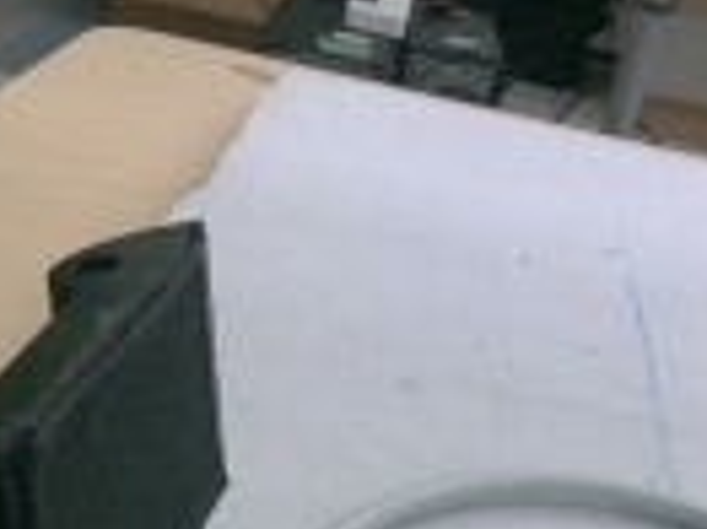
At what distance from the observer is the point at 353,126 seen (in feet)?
1.41

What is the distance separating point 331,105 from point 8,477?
1.258 ft

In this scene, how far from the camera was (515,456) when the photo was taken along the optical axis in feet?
0.84

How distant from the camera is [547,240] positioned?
36.9 centimetres

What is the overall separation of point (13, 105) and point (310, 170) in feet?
0.43

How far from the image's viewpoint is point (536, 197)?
0.40 metres

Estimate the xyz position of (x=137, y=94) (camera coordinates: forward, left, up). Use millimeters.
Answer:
(480, 84, 68)

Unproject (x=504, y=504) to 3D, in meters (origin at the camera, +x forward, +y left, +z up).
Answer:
(0.238, -0.031, -0.049)

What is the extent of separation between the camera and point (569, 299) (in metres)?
0.33

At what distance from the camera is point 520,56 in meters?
2.77

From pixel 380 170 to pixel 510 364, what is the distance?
12.4cm

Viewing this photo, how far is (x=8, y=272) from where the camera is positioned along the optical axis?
0.33 m

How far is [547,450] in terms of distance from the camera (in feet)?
0.85

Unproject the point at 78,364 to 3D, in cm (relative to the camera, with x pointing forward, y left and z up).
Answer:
(7.9, 1.8, -0.6)

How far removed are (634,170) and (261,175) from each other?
0.15m

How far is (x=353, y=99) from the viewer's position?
459 mm
